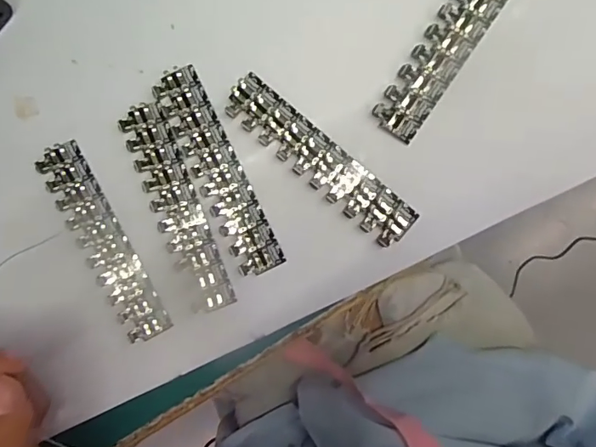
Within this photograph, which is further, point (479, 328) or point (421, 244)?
point (479, 328)

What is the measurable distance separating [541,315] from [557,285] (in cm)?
7.2

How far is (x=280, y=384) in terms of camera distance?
43.4 centimetres

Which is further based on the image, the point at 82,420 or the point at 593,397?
the point at 593,397

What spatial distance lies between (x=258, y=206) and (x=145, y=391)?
0.385 feet

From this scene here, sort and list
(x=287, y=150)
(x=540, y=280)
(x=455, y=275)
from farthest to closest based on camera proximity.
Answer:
1. (x=540, y=280)
2. (x=455, y=275)
3. (x=287, y=150)

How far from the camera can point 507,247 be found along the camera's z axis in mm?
1042

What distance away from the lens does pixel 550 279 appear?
1066 mm

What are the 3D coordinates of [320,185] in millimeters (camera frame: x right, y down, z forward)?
(11, -19, 249)

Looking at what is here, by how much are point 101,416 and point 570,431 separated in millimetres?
346

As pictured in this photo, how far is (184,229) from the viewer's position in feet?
0.826

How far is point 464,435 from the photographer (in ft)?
1.280

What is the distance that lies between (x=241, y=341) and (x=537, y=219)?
93.6cm

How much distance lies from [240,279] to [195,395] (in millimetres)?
68

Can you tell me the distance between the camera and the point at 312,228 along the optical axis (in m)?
0.252

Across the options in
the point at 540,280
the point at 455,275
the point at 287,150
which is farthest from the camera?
the point at 540,280

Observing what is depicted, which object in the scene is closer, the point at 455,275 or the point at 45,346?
the point at 45,346

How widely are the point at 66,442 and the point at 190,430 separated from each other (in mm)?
292

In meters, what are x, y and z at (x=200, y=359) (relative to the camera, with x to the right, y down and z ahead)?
(-0.052, 0.072, 0.259)

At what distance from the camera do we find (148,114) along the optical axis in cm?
24.9

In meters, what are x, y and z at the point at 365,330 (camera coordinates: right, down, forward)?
(0.053, 0.085, 0.400)

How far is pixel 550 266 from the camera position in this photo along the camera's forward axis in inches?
42.07

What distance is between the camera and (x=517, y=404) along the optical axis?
376mm
